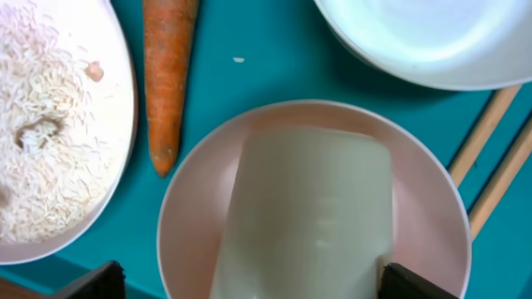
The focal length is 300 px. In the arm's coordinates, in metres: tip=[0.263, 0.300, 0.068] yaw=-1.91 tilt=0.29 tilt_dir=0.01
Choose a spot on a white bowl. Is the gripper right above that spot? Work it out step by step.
White bowl: at (454, 45)
Where the gripper would land: (250, 278)
Gap right in the image ≈ 0.089 m
Gap up in the image ≈ 0.085 m
Image right, in the arm's axes = (cos(yaw), sin(yaw)) = (cos(-1.91), sin(-1.91)) = (-0.333, -0.943)
Image up, in the arm's axes = (-sin(yaw), cos(yaw)) = (0.943, -0.333)
Move = gap right · image right + gap up · image up = 0.089 · (-0.333, -0.943) + 0.085 · (0.943, -0.333) = (0.051, -0.112) m
Goal = tip + move = (0.263, 0.300) + (0.051, -0.112) = (0.314, 0.188) m
Distance to move = √(0.051² + (-0.112)²) = 0.123 m
Lined up (within 0.02 m)? 0.123 ≥ 0.02, so no
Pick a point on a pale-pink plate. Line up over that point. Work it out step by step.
Pale-pink plate: at (182, 259)
Where the gripper would land: (250, 278)
Gap right in the image ≈ -0.033 m
Gap up in the image ≈ -0.011 m, after correcting for the viewing angle (in raw pixels, the point is above the landing spot)
Image right, in the arm's axes = (cos(yaw), sin(yaw)) = (cos(-1.91), sin(-1.91)) = (-0.333, -0.943)
Image up, in the arm's axes = (-sin(yaw), cos(yaw)) = (0.943, -0.333)
Move = gap right · image right + gap up · image up = -0.033 · (-0.333, -0.943) + (-0.011) · (0.943, -0.333) = (0.001, 0.035) m
Goal = tip + move = (0.263, 0.300) + (0.001, 0.035) = (0.264, 0.335) m
Distance to move = √(0.001² + 0.035²) = 0.035 m
Lined up before moving (within 0.02 m)? 0.035 ≥ 0.02, so no
